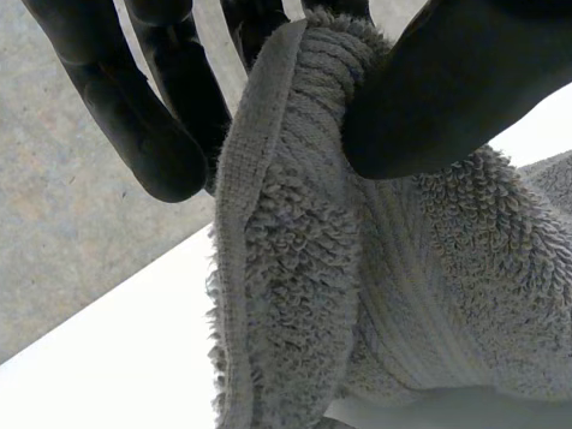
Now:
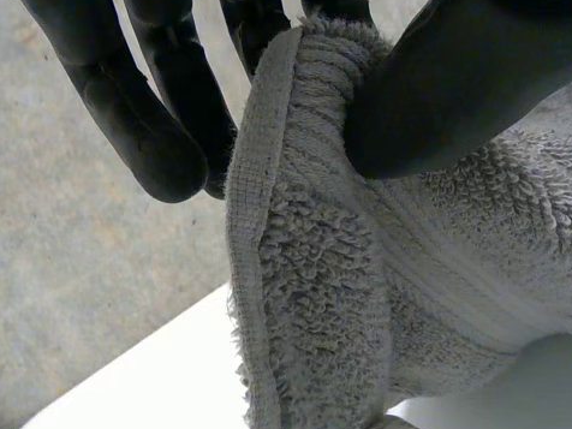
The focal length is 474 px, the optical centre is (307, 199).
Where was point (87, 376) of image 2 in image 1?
[10, 356]
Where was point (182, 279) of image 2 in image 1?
[112, 254]
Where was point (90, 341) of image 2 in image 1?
[13, 320]
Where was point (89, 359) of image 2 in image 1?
[12, 339]
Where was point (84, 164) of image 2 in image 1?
[1, 132]
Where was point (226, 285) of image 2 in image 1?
[160, 260]
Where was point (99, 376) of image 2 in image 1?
[22, 356]
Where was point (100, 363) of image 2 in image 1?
[24, 342]
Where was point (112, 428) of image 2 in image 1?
[30, 406]
